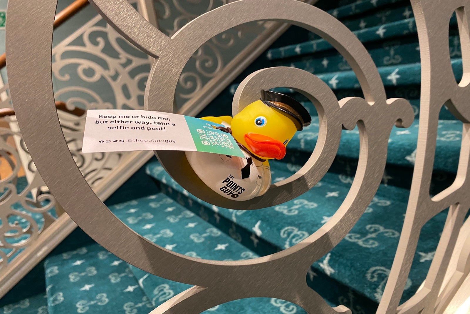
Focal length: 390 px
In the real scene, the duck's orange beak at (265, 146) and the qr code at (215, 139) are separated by 3.1 centimetres, point to point.
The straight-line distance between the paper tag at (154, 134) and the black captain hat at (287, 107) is 8.2 centimetres.
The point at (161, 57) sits 19.6 centimetres from the camera.
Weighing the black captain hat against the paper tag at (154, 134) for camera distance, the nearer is the paper tag.
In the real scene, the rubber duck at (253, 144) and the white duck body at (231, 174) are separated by 2.1 centimetres, point to point.
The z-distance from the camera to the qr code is 20.2 centimetres.
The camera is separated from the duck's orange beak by 21.7 centimetres.
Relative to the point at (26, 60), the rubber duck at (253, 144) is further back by 5.2 centimetres.
